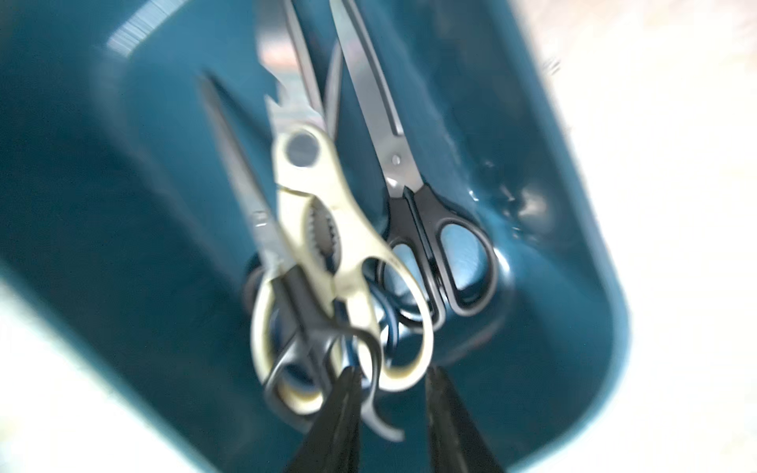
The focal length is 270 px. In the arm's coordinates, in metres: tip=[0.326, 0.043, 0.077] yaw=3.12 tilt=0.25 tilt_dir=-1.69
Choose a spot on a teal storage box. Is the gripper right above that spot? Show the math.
Teal storage box: at (552, 327)
Going straight down, the gripper lands at: (387, 307)
Offset right in the image ≈ 0.078 m
Offset up in the image ≈ 0.002 m
Image right, in the arm's axes = (cos(yaw), sin(yaw)) = (cos(3.12), sin(3.12)) = (-1.000, 0.022)
Image up, in the arm's axes = (-sin(yaw), cos(yaw)) = (-0.022, -1.000)
Move = offset right · image right + offset up · image up = 0.078 · (-1.000, 0.022) + 0.002 · (-0.022, -1.000) = (-0.078, 0.000) m
Goal = tip + move = (0.326, 0.043) + (-0.078, 0.000) = (0.248, 0.043) m
Length of the move = √((-0.078)² + 0.000²) = 0.078 m
Lined up (within 0.02 m)? 0.078 ≥ 0.02, so no
